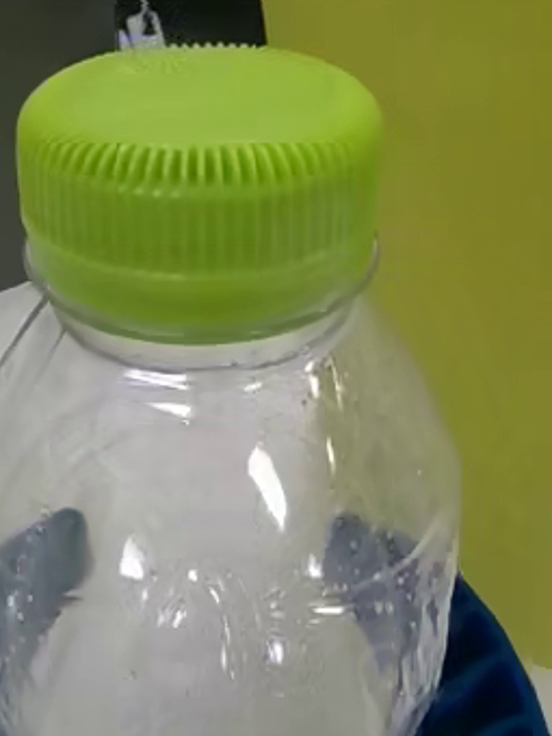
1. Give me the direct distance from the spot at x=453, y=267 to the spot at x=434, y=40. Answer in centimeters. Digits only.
4.3
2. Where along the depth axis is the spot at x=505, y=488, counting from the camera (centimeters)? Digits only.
19.1
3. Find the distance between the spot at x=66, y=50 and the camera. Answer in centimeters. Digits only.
30.1
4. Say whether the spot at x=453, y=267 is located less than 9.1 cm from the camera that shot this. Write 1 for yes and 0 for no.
0
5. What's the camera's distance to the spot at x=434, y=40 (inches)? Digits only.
4.7
